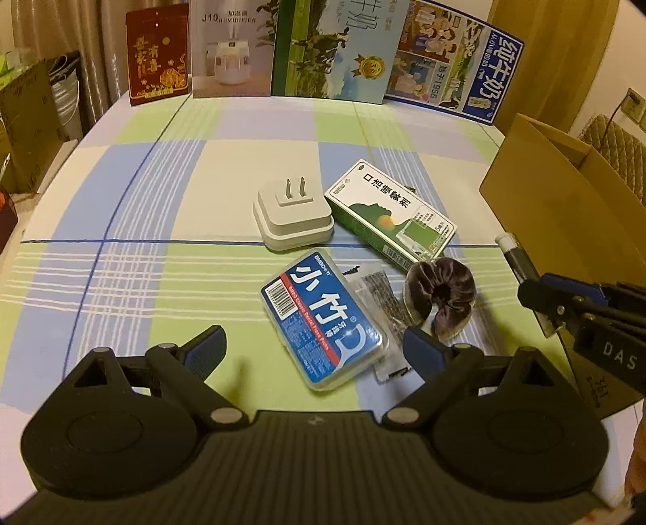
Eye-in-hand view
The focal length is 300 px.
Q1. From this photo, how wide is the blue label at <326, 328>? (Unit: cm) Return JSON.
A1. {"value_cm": 4.8}

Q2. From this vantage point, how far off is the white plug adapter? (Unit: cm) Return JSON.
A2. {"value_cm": 24.7}

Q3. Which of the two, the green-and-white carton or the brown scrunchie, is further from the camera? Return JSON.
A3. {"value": "green-and-white carton"}

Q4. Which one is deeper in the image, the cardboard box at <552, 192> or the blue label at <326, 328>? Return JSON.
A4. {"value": "cardboard box"}

